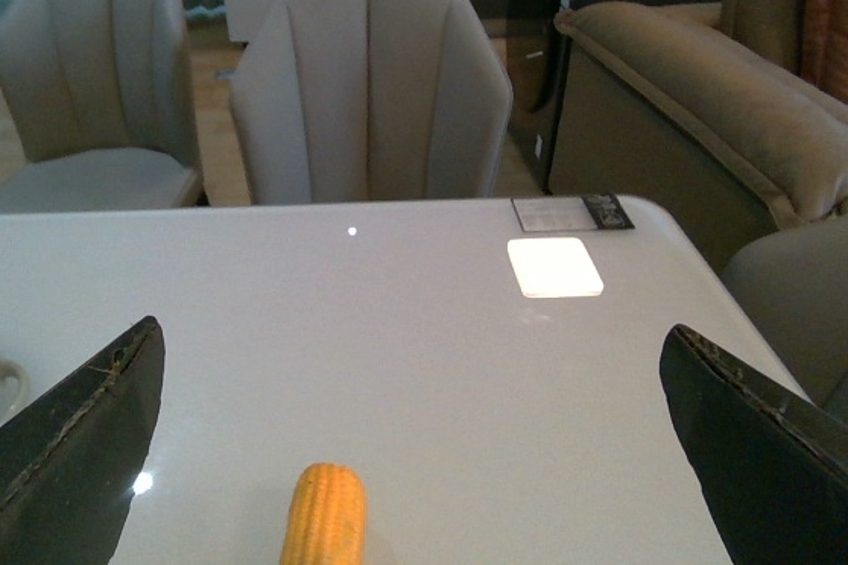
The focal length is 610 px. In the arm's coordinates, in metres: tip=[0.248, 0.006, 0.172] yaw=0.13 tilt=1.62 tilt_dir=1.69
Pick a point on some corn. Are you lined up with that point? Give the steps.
Corn: pixel (327, 517)
Where the gripper would land if it went straight down: below the picture
Error right in the picture ≈ -0.038 m
Error up in the picture ≈ 0.160 m
Picture right, in the arm's axes = (cos(yaw), sin(yaw)) = (cos(0.13), sin(0.13)) = (0.992, 0.130)
Picture up, in the arm's axes = (-sin(yaw), cos(yaw)) = (-0.130, 0.992)
Move = error right × picture right + error up × picture up = -0.038 × (0.992, 0.130) + 0.160 × (-0.130, 0.992) = (-0.058, 0.154) m
New position = tip + move = (0.248, 0.006) + (-0.058, 0.154) = (0.190, 0.160) m
Distance to move = √((-0.058)² + 0.154²) = 0.165 m
Lined up (within 0.02 m)? 0.165 ≥ 0.02, so no
